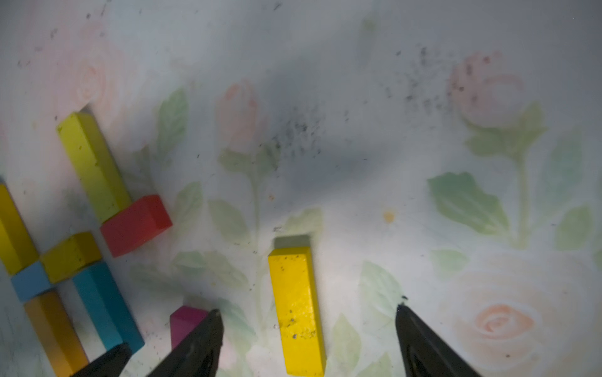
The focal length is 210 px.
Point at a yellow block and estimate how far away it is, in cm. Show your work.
Pixel: (291, 269)
Endpoints: (277, 315), (318, 309)
Apparent size = √((318 - 277)² + (315 - 309)²) = 41 px
Physical size ≈ 3.1 cm
Distance from the camera = focal length × physical size / apparent size = 210 × 3.1 / 41 = 15.9 cm
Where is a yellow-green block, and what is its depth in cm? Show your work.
Pixel: (76, 253)
Endpoints: (61, 242), (78, 271)
Apparent size = √((78 - 61)² + (271 - 242)²) = 34 px
Physical size ≈ 3.1 cm
Distance from the camera = focal length × physical size / apparent size = 210 × 3.1 / 34 = 19.1 cm
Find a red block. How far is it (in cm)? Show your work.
Pixel: (143, 220)
Endpoints: (106, 242), (164, 207)
Apparent size = √((164 - 106)² + (242 - 207)²) = 68 px
Physical size ≈ 6.3 cm
Distance from the camera = focal length × physical size / apparent size = 210 × 6.3 / 68 = 19.5 cm
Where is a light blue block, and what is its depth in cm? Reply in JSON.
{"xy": [97, 288], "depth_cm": 20.1}
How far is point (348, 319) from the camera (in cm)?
16.1
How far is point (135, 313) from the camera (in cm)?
21.4
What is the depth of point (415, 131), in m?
0.135
